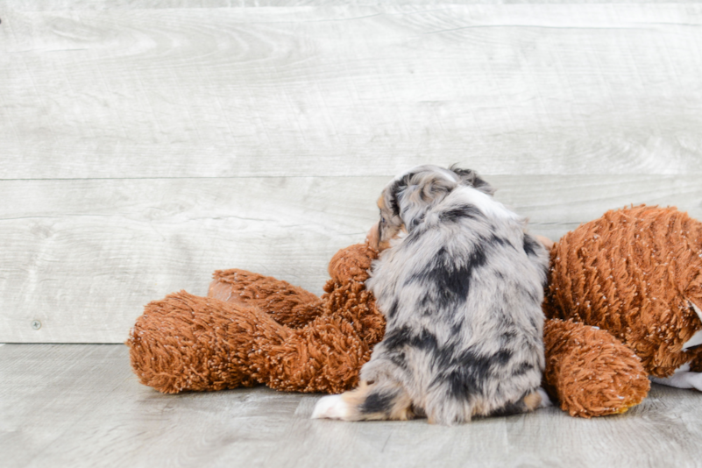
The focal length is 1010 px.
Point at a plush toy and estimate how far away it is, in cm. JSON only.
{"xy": [589, 323], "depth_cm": 91.0}
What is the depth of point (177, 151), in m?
1.059
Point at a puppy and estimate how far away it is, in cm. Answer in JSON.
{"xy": [451, 306], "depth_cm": 82.2}
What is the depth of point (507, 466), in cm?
75.7
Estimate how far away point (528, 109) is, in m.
1.038
